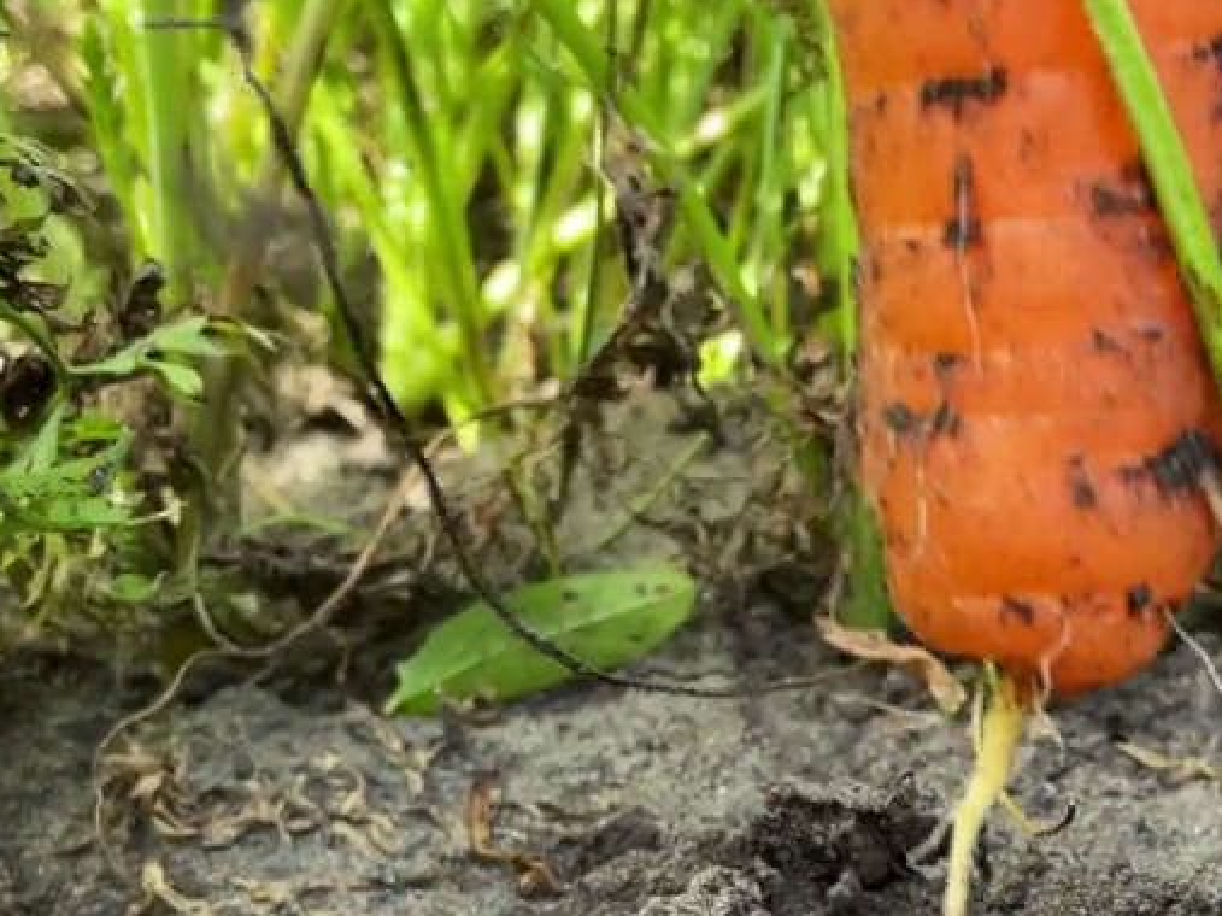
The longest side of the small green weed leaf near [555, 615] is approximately 0.036 metres.
